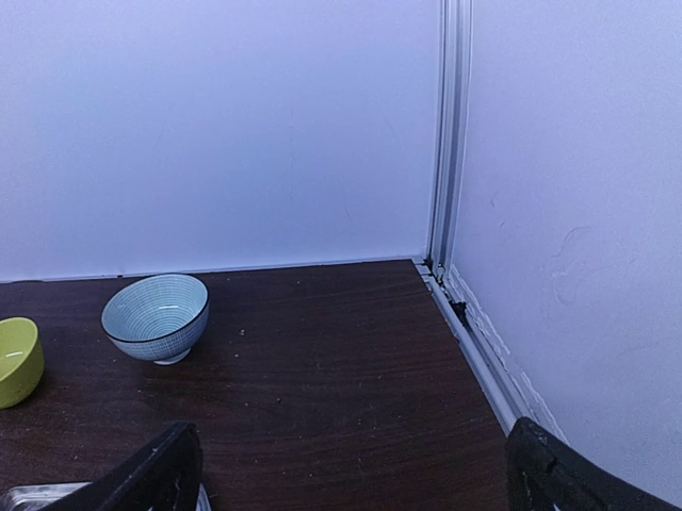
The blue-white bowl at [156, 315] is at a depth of 34.1 centimeters.
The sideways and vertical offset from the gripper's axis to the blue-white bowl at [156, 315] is 20.3 centimeters left and 11.0 centimeters down.
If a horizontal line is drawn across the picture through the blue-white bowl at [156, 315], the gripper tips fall below it.
